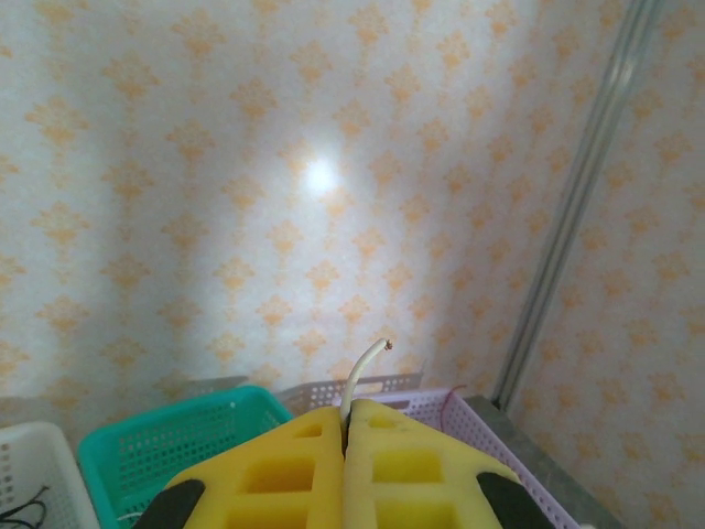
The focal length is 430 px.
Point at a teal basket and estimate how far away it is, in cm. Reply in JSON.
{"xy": [130, 457], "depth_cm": 57.1}
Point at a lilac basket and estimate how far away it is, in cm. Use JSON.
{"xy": [464, 424], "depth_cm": 77.5}
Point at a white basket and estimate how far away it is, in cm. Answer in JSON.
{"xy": [38, 460], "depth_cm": 52.2}
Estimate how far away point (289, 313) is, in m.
0.70
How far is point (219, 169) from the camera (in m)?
0.57
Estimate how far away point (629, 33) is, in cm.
73.9
